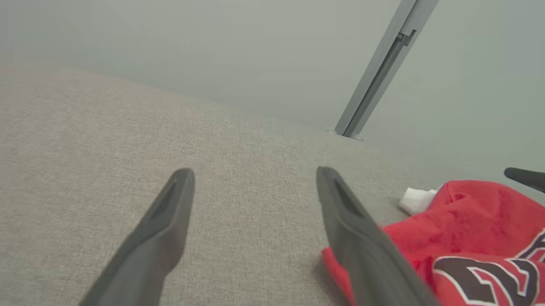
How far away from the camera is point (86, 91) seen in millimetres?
316

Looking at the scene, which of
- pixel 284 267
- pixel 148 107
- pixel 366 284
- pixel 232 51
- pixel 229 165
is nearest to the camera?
pixel 366 284

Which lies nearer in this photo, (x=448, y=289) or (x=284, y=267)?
(x=448, y=289)

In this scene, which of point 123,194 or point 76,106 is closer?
point 123,194

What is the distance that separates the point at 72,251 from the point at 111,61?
541 mm

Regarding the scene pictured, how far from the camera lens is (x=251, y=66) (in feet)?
2.11

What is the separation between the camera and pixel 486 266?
0.633 feet

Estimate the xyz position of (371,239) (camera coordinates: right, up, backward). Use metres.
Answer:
(0.024, -0.021, -0.075)

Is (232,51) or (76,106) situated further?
(232,51)

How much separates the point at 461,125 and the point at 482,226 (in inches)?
25.03

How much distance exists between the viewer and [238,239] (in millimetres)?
209

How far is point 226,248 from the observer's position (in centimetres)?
20.0

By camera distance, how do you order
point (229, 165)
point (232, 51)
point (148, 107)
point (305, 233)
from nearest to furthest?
point (305, 233) < point (229, 165) < point (148, 107) < point (232, 51)

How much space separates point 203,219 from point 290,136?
0.19 metres

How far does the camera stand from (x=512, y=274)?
19.2 centimetres

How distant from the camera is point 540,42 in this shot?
0.68 metres

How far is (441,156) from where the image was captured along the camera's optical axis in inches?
32.88

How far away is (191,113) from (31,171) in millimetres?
173

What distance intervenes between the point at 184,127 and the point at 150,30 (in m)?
0.37

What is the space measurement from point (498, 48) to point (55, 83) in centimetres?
82.1

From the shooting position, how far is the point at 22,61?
1.084 feet

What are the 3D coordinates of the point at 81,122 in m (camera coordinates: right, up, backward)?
(-0.167, 0.027, -0.261)

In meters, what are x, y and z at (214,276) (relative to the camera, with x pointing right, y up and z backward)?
(-0.034, -0.074, -0.181)
